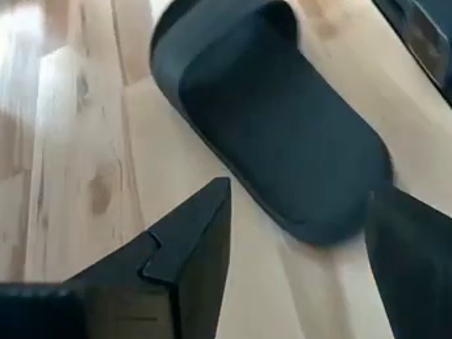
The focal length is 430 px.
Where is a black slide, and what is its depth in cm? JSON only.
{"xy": [270, 135], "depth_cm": 27.1}
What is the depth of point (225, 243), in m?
0.091
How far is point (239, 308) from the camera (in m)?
0.241
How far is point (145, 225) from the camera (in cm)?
29.2
